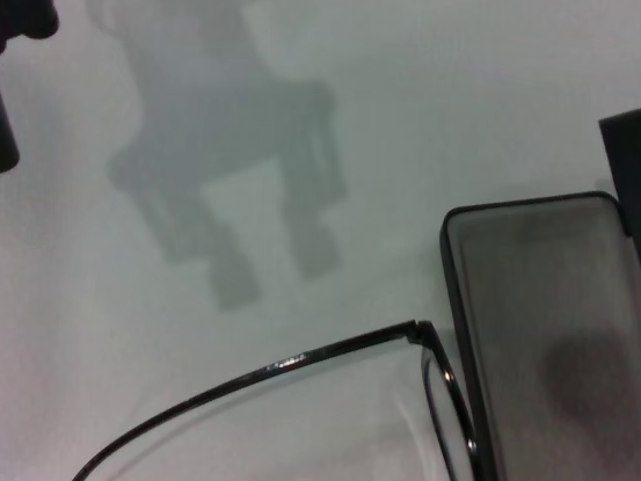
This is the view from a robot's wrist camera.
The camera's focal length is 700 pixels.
| distance from camera to pixel (534, 395) | 248mm |
| farther item, pixel (639, 34) vs the case tray at pixel (566, 350) | Pixel (639, 34) |
| camera range to pixel (640, 31) | 302mm |
| depth at pixel (442, 255) | 269mm |
| pixel (479, 464) camera distance | 243mm |
| range the case tray at pixel (566, 350) to pixel (278, 146) | 134mm |
| pixel (639, 34) / pixel (534, 395) distance | 165mm |
| pixel (278, 146) range from camera | 284mm |
